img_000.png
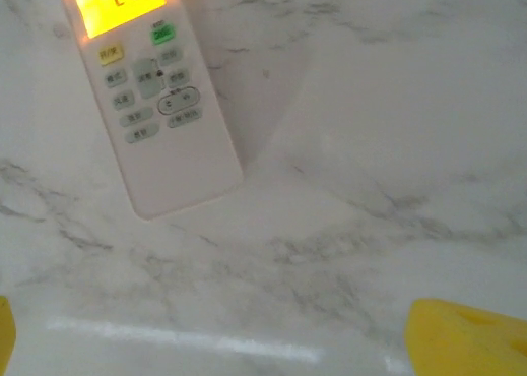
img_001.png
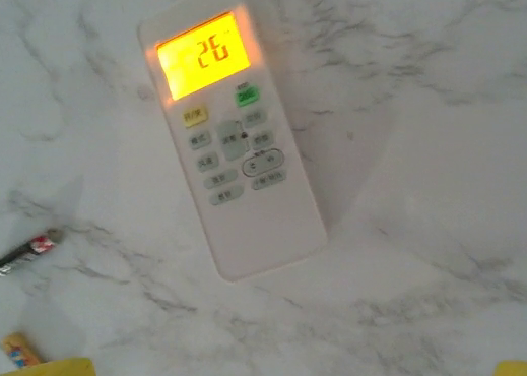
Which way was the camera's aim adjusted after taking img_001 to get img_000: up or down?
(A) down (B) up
A
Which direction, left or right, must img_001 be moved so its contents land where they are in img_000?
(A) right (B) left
B
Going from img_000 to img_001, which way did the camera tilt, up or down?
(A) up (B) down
A
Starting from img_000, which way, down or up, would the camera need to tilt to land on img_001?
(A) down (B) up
B
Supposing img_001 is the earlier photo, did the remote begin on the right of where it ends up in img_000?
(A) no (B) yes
B
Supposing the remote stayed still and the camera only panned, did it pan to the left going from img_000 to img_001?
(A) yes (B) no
A
